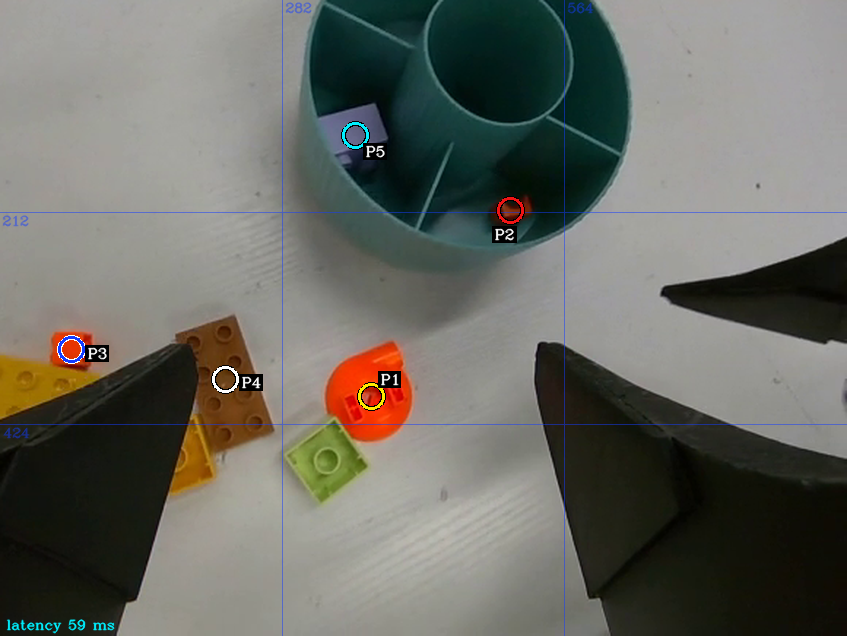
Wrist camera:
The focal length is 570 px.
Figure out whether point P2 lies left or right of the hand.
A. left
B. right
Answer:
B
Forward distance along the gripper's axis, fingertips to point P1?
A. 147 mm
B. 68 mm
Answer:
B
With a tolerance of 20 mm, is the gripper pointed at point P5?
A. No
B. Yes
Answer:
A
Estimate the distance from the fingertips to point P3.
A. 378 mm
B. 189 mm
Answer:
B
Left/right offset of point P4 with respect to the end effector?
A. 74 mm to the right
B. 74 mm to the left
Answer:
B
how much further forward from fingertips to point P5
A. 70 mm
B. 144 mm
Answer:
B
